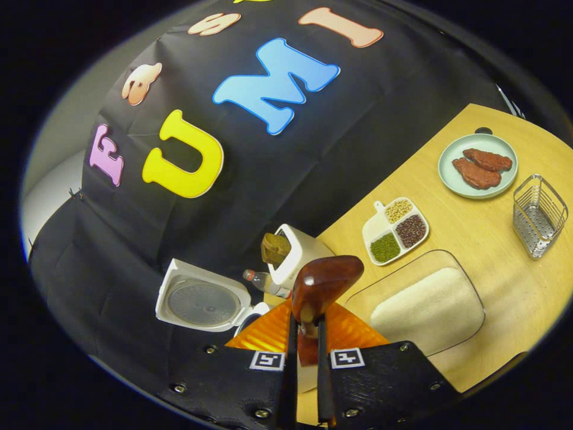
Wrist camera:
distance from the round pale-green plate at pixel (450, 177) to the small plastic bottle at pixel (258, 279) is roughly 55.2 cm
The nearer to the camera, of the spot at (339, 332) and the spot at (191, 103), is the spot at (339, 332).
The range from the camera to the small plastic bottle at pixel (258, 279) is 46.3 cm.
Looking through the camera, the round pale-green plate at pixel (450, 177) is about 30.7 cm away.
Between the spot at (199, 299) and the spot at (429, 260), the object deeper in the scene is the spot at (199, 299).
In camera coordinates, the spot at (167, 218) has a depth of 69.1 cm.
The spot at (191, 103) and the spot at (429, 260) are 82.8 cm apart.
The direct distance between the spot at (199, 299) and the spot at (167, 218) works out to 46.3 cm.
